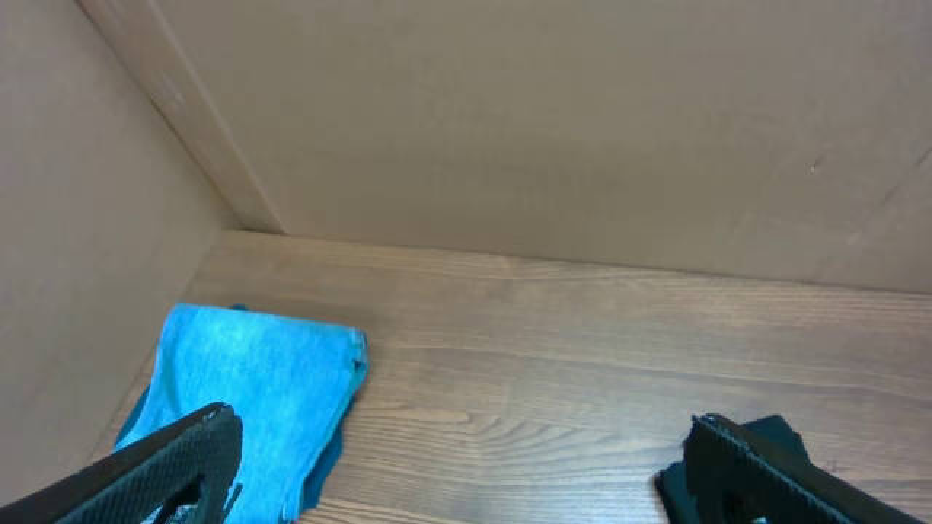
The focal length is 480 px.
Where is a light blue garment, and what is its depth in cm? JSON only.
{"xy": [273, 364], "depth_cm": 55.8}
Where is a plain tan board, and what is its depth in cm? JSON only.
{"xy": [114, 213], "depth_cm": 60.1}
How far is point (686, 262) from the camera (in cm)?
69.6
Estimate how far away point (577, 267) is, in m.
0.729
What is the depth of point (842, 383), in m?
0.597
